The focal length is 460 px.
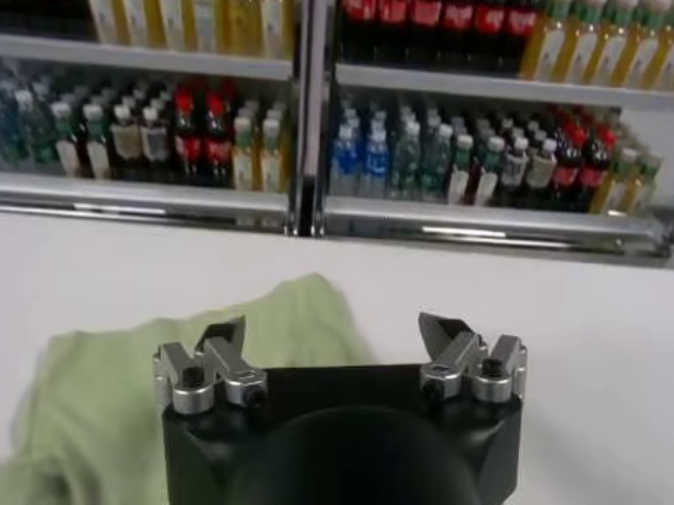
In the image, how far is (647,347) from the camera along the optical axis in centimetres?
26.8

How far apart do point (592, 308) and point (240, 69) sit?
931 millimetres

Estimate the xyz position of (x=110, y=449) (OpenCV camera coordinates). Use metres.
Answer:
(-0.095, 0.083, 0.190)

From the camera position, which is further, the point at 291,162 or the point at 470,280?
the point at 291,162

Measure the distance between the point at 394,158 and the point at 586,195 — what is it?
0.523m

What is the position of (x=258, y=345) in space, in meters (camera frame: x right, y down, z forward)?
(-0.042, 0.050, 0.243)

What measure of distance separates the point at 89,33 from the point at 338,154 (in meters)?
0.614

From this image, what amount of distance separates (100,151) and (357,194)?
2.138ft

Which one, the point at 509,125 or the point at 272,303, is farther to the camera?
the point at 509,125

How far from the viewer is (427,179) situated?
3.829 feet

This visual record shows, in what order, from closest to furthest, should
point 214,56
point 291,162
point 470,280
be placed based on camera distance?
point 470,280
point 214,56
point 291,162

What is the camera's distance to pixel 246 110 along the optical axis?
1.170 metres

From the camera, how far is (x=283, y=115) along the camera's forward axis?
1.185 metres

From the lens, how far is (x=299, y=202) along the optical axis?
3.691 feet

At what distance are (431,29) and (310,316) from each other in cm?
94.4

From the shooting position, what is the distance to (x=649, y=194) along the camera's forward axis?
1182mm

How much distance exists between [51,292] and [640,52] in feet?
4.037

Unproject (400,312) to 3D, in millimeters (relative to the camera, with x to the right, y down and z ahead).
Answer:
(38, 36, 273)

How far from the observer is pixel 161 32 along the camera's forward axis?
101.5cm

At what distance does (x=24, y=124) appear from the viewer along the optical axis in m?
1.101

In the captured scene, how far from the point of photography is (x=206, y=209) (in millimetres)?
1136

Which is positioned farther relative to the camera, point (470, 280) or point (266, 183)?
point (266, 183)

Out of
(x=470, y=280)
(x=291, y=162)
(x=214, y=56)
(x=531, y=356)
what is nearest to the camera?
(x=531, y=356)
